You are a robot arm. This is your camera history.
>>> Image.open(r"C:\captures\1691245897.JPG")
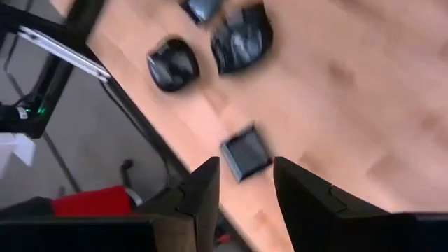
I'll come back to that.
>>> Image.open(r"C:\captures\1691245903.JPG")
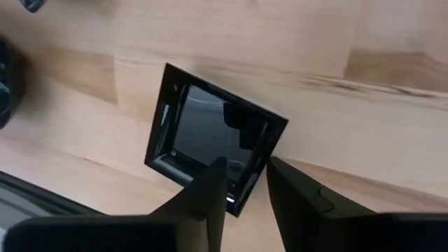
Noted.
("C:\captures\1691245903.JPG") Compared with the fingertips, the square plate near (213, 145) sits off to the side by 1.8 centimeters to the left.
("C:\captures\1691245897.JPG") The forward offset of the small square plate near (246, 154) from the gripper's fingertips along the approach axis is 19.1 centimeters.
